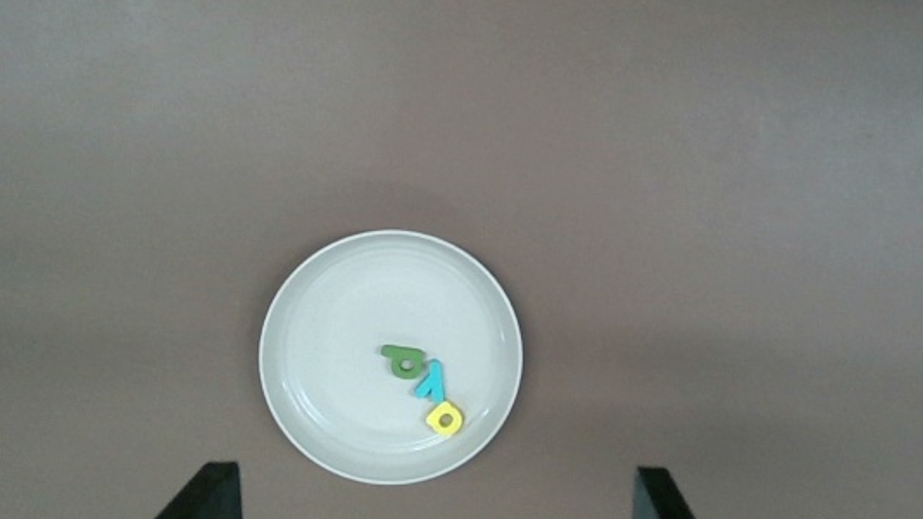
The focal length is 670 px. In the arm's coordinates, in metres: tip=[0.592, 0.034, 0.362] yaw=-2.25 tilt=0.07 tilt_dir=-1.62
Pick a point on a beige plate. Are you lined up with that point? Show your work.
Beige plate: pixel (335, 321)
Where the gripper would land: (443, 282)
Gap right in the image ≈ -0.084 m
Gap up in the image ≈ -0.029 m
Image right, in the arm's axes = (cos(yaw), sin(yaw)) = (cos(-2.25), sin(-2.25)) = (-0.628, -0.778)
Image up, in the arm's axes = (-sin(yaw), cos(yaw)) = (0.778, -0.628)
Move = gap right · image right + gap up · image up = -0.084 · (-0.628, -0.778) + (-0.029) · (0.778, -0.628) = (0.030, 0.084) m
Goal = tip + move = (0.592, 0.034) + (0.030, 0.084) = (0.622, 0.118) m
Length of the move = √(0.030² + 0.084²) = 0.089 m
Lined up (within 0.02 m)? 0.089 ≥ 0.02, so no
